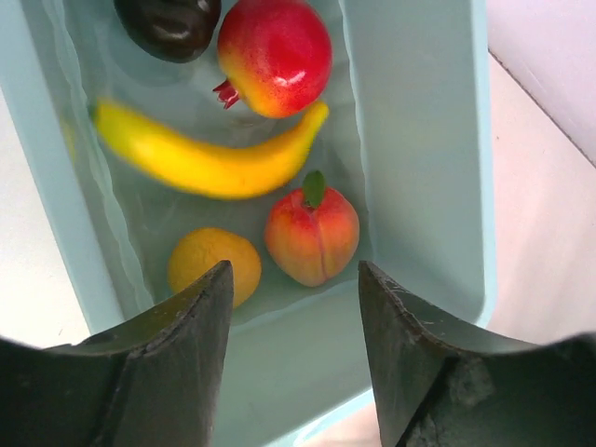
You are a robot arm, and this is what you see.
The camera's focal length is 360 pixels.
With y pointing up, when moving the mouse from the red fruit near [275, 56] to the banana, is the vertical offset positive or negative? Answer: negative
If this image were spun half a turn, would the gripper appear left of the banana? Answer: yes
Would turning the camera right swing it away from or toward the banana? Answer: away from
